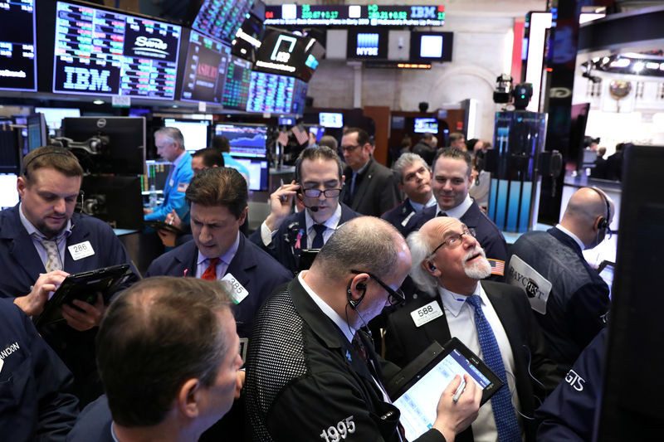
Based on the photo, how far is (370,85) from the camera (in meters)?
16.4

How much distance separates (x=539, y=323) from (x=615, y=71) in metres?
11.5

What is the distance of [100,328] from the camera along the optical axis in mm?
1060

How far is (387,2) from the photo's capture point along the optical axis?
15883 millimetres

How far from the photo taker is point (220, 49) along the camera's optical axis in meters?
7.20

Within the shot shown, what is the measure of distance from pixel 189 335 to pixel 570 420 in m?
1.22

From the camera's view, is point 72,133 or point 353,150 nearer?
point 72,133

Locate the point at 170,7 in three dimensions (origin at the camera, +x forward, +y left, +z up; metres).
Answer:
(6.43, 1.96, 2.59)

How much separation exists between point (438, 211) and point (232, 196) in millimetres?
1694

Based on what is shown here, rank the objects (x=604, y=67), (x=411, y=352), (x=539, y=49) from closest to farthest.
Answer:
(x=411, y=352) → (x=539, y=49) → (x=604, y=67)

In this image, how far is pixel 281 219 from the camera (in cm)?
326

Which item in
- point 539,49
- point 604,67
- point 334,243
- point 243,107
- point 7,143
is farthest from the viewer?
point 604,67

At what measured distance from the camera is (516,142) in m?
5.34

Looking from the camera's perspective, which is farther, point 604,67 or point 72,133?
point 604,67

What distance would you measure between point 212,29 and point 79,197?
365 cm

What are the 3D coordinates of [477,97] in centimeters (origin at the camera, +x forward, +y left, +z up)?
(1585, -437, 371)

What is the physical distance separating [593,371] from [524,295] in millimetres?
849

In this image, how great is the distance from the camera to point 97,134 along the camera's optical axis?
14.2 ft

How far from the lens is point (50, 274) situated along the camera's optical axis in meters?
2.12

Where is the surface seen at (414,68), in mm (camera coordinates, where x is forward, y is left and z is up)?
(15242, -2380, 4401)

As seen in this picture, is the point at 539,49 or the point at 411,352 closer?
the point at 411,352

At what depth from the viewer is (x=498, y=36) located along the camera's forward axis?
50.9 ft

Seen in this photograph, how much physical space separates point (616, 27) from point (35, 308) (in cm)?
989
